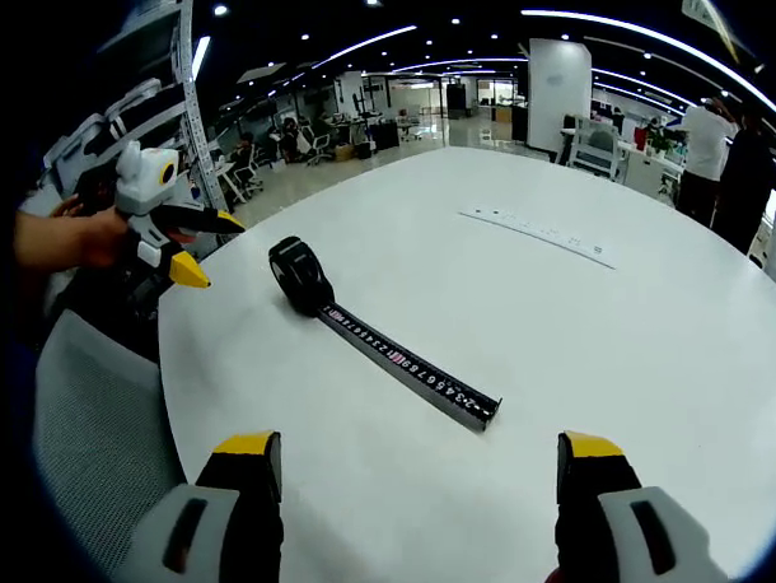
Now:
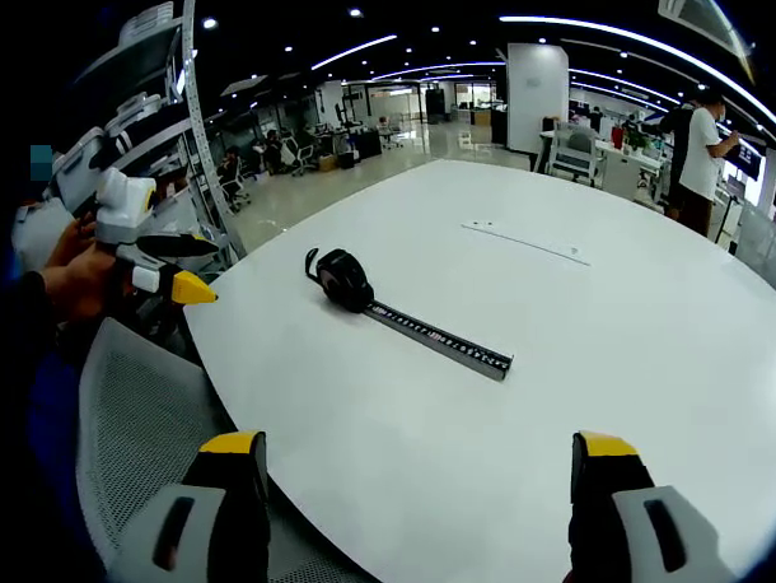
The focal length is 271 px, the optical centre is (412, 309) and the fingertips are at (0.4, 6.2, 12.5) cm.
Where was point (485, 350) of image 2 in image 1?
[462, 386]
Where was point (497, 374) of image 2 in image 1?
[476, 422]
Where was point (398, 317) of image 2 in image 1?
[356, 327]
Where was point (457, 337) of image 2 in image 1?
[425, 363]
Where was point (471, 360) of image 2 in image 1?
[440, 399]
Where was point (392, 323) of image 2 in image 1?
[348, 335]
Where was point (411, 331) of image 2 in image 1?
[369, 348]
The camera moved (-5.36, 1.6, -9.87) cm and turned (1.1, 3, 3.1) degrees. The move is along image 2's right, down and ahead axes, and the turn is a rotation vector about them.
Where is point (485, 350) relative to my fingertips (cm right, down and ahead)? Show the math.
In image 1: (462, 386)
Lens distortion: small
Corrected for the turn = (462, 386) rotated by (-1.1, -3, -3.1) degrees = (452, 389)
Disparity in y = 389 - 350 = 39 px
Pixels from centre = 389 - 309 = 80 px
Depth = (focal length * move down - pixels from centre * move ahead) / disparity = (271 * 1.6 - 80 * (-9.87)) / 39 = (433.6 - (-789.6)) / 39 = 1223.2 / 39 = 31.4 cm
Right of the camera ~ 8.7 cm
Down from the camera ~ 4.9 cm
From the fingertips = (right, down, depth) - fingertips = (8.7, 4.9, 31.4) - (0.4, 6.2, 12.5) = (8.3, -1.3, 18.9) cm
Would the fingertips close on that exact spot? no
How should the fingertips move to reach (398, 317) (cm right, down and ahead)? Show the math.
In image 1: (356, 327)
Lens distortion: small
Corrected for the turn = (356, 327) rotated by (-1.1, -3, -3.1) degrees = (342, 336)
Disparity in x = 342 - 398 = -56 px
Pixels from centre = 342 - 412 = -70 px
Depth = (focal length * move right - pixels from centre * move ahead) / disparity = (271 * (-5.36) - (-70) * (-9.87)) / (-56) = (-1452.56 - 690.9) / (-56) = -2143.46 / (-56) = 38.3 cm
Right of the camera = (x - centre x) * depth / focal length = (398 - 412) * 38.3 / 271 = -2.0 cm
Down from the camera = (y - centre y) * depth / focal length = (317 - 309) * 38.3 / 271 = 1.1 cm
From the fingertips = (right, down, depth) - fingertips = (-2.0, 1.1, 38.3) - (0.4, 6.2, 12.5) = (-2.4, -5.1, 25.8) cm
Would the fingertips close on that exact spot? no
